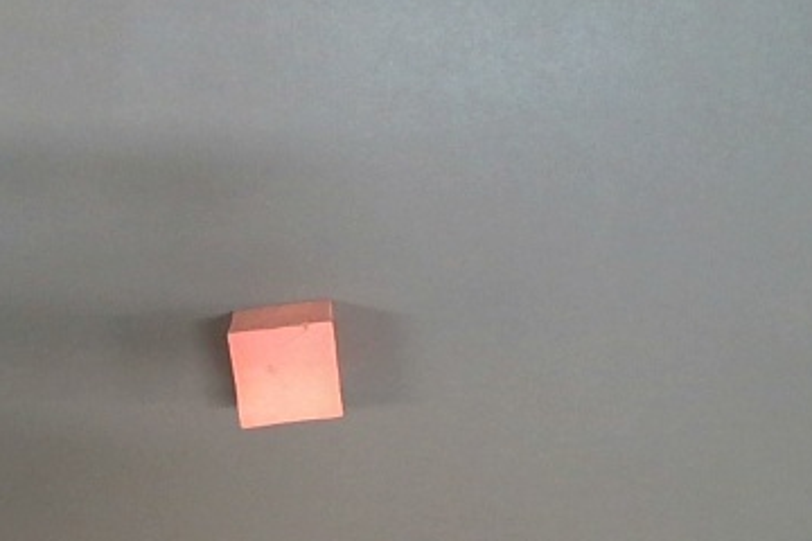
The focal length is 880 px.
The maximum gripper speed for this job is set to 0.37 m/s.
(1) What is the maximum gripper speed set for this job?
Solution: The maximum gripper speed for this job is 0.37 m/s.
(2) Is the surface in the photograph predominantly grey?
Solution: Yes, the surface is predominantly grey.
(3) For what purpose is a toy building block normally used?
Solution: Stacking and building during play.
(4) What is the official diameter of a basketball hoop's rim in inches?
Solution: The official diameter of a basketball hoop's rim is 18 inches.
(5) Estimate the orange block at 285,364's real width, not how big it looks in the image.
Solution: 6.6 cm
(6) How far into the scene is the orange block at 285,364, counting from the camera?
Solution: 51.4 cm
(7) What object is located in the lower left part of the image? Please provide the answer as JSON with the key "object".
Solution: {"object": "block"}
